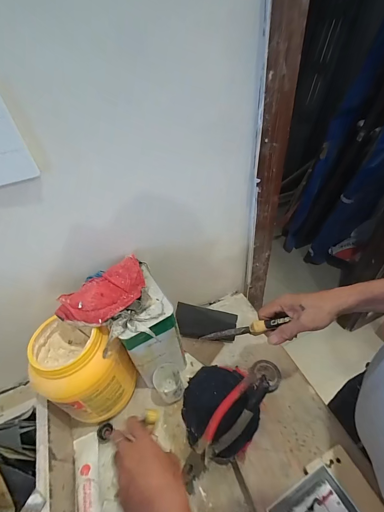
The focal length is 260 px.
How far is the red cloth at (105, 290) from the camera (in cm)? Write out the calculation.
Endpoints: (60, 319), (142, 271)
True size ≈ 17.4 cm
Size in pixels = √((142 - 60)² + (319 - 271)²) = 95 px
Distance from the camera = focal length · true size / size in pixels = 260 · 17.4 / 95 = 47.6 cm
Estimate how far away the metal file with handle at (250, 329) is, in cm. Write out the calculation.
Endpoints: (208, 340), (289, 317)
True size ≈ 15.4 cm
Size in pixels = √((289 - 208)² + (340 - 317)²) = 84 px
Distance from the camera = focal length · true size / size in pixels = 260 · 15.4 / 84 = 47.7 cm
